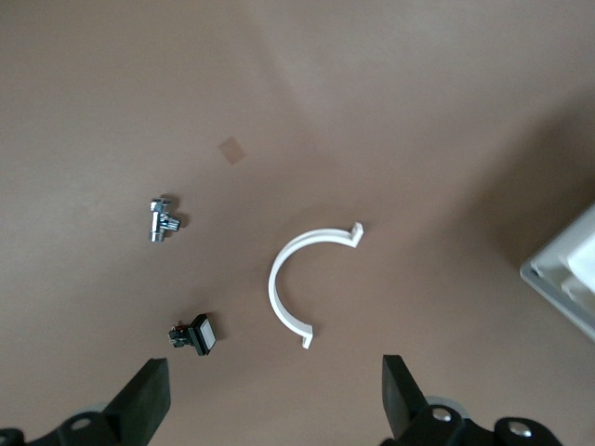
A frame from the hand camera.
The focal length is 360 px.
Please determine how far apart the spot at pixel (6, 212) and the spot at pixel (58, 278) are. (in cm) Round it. 11 centimeters
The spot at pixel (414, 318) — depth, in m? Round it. 0.53 meters
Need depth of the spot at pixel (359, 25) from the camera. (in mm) 411 millimeters
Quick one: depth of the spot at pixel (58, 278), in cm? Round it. 51 centimeters
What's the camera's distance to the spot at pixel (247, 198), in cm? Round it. 48 centimeters
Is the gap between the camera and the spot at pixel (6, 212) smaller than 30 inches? yes
